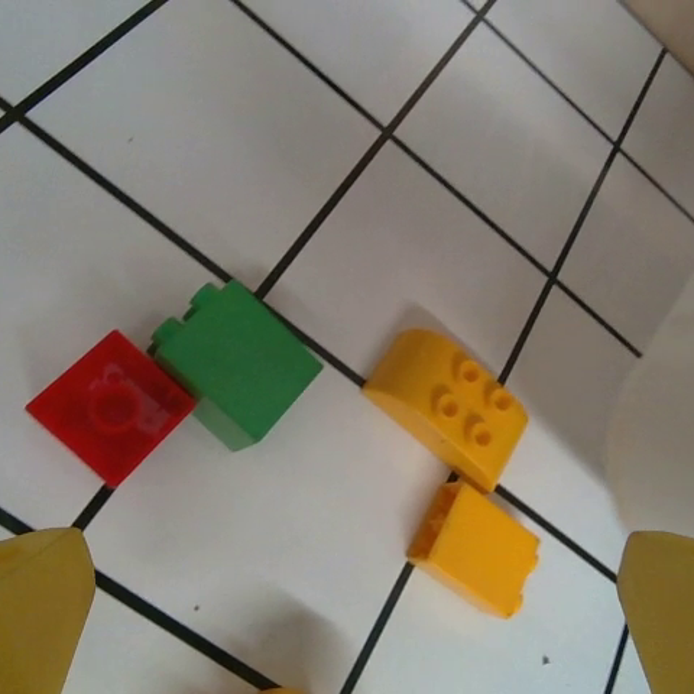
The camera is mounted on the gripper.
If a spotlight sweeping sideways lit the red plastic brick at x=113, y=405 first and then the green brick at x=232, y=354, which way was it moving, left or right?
right
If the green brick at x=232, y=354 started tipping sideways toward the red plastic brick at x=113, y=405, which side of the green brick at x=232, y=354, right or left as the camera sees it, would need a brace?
left
